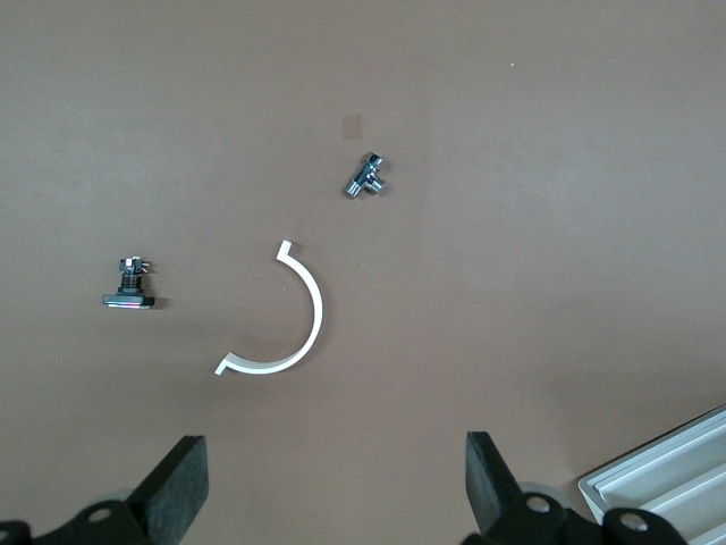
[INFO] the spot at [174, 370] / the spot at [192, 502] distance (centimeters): 49.3
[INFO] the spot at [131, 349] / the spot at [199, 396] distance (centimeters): 11.0
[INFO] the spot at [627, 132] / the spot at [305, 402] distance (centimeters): 54.8
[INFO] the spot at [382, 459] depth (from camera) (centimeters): 59.8
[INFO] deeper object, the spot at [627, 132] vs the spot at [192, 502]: spot at [627, 132]
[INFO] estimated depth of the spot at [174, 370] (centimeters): 58.4
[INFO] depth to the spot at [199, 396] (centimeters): 58.8
